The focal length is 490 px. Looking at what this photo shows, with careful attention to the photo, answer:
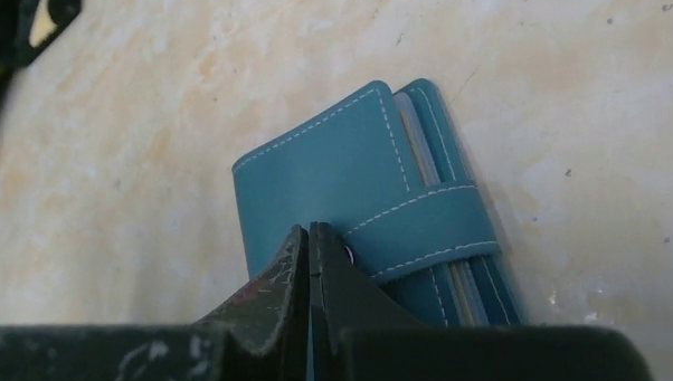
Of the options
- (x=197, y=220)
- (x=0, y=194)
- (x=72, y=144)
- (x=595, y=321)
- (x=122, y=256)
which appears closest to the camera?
(x=595, y=321)

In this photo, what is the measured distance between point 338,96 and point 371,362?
0.487 feet

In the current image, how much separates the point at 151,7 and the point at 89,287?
0.164m

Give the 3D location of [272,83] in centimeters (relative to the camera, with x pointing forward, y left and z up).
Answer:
(19.8, 2.7, 4.4)

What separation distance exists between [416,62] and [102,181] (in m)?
0.196

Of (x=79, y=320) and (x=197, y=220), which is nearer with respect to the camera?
(x=197, y=220)

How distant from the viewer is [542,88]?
13.0cm

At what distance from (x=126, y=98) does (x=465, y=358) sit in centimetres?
28.0

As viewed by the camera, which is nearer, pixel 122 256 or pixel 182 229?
pixel 182 229

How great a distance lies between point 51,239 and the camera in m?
0.289

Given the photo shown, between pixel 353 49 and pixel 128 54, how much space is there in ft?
0.576

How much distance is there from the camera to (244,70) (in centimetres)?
21.2

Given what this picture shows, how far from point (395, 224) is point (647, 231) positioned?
0.058 m

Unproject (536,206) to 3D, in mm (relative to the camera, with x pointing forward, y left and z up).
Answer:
(124, -51, -4)

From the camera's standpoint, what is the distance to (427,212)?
0.128 metres

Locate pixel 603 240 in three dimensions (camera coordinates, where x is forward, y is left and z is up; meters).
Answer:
(0.114, -0.062, -0.012)

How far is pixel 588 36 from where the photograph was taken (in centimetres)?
12.5

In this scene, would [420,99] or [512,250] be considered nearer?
[512,250]

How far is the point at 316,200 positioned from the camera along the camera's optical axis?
15.3 centimetres

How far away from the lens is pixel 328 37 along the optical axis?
0.604 feet

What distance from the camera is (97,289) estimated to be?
0.244m

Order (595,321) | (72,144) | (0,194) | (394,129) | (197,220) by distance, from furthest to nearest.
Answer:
(0,194), (72,144), (197,220), (394,129), (595,321)

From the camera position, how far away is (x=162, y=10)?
27.2cm
